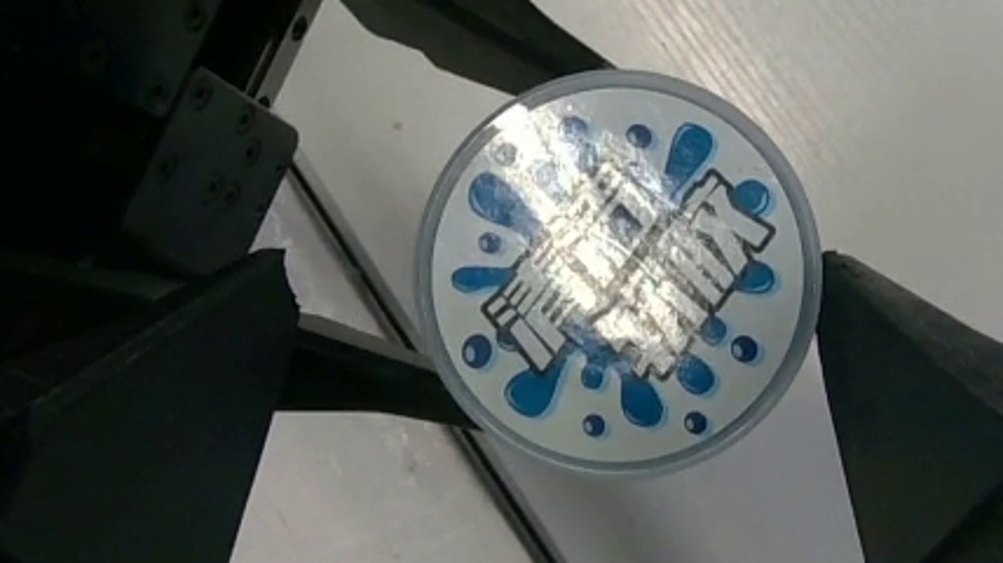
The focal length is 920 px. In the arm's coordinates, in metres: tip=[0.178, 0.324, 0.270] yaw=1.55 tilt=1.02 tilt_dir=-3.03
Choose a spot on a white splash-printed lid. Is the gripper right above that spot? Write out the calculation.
White splash-printed lid: pixel (619, 242)
Spot straight below the gripper: (549, 273)
Gap right in the picture ≈ 0.013 m
Gap up in the picture ≈ 0.005 m
Picture right, in the arm's axes = (cos(yaw), sin(yaw)) = (cos(1.55), sin(1.55)) = (0.021, 1.000)
Picture up, in the arm's axes = (-sin(yaw), cos(yaw)) = (-1.000, 0.021)
Move = gap right * picture right + gap up * picture up = 0.013 * (0.021, 1.000) + 0.005 * (-1.000, 0.021) = (-0.005, 0.013) m
Goal = tip + move = (0.178, 0.324) + (-0.005, 0.013) = (0.173, 0.337) m
Length of the move = sqrt((-0.005)^2 + 0.013^2) = 0.014 m
Lined up (within 0.02 m)? 0.014 < 0.02, so yes
